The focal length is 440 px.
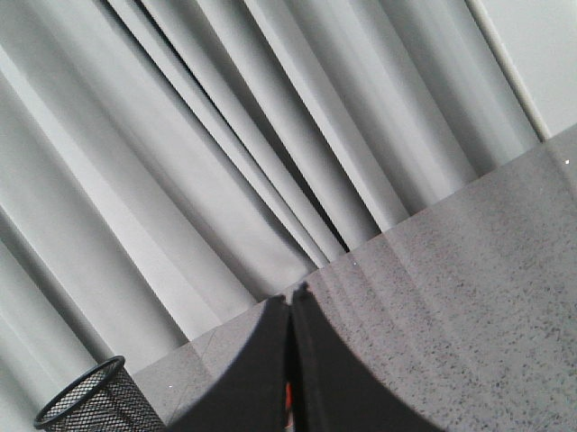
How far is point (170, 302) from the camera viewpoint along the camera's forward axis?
2.357 ft

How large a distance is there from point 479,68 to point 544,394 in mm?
520

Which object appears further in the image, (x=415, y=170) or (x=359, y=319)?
(x=415, y=170)

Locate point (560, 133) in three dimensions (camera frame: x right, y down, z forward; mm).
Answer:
(379, -103, 629)

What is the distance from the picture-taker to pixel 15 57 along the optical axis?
64.0 centimetres

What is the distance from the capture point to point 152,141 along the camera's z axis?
0.713 meters

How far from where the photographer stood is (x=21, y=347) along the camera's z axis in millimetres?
752

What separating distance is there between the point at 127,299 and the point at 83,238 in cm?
12.1

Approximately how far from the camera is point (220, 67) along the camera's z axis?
27.10 inches

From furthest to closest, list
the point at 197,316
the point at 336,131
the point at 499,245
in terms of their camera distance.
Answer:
the point at 197,316, the point at 336,131, the point at 499,245

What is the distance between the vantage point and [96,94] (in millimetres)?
705

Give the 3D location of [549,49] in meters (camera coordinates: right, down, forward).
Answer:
(0.361, -0.221, 0.625)

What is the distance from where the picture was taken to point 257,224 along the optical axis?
71.8 cm

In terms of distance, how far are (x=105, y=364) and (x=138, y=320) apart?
0.905 ft

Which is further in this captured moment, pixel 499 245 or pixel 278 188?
pixel 278 188

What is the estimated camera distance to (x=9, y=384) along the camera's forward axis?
0.770 meters

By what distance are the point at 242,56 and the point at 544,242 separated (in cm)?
48.1

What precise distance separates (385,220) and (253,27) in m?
0.359

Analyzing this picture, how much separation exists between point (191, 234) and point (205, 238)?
0.093ft

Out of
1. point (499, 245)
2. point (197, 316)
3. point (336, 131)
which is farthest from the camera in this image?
point (197, 316)

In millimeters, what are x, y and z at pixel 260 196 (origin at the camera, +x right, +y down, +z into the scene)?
(-52, -16, 712)

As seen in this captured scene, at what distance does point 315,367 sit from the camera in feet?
0.253
